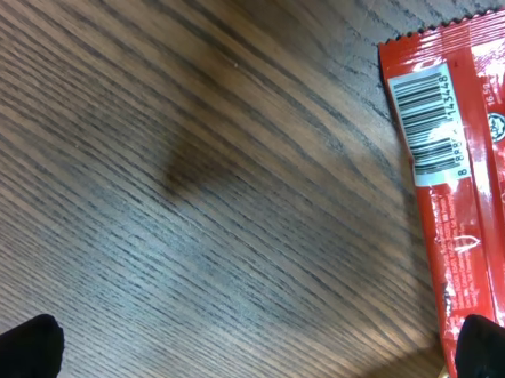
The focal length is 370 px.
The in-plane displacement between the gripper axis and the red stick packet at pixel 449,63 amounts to 0.06 m to the right and 0.06 m up.
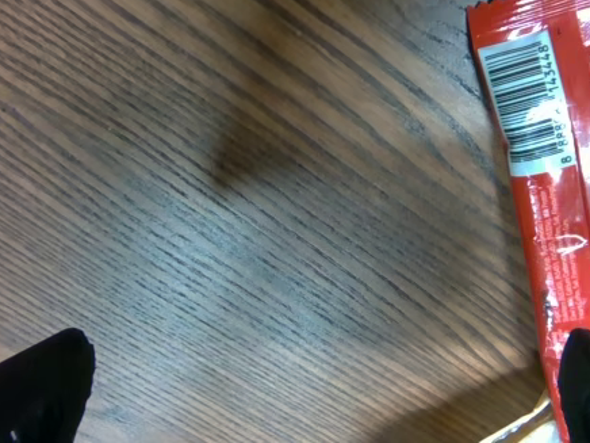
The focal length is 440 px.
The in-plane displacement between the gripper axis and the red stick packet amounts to 0.05 m to the right and 0.06 m up.
